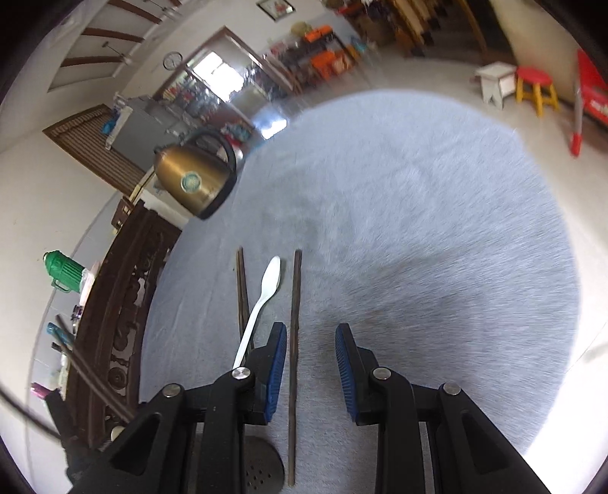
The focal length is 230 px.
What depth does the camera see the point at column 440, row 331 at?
Looks like 5.4 in.

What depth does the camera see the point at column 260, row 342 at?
Looks like 9.3 in.

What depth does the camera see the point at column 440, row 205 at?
Looks like 7.1 in.

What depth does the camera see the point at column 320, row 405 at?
Looks like 6.5 in.

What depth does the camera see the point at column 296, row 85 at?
Looks like 126.6 in.

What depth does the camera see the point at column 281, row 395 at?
Looks like 7.5 in.

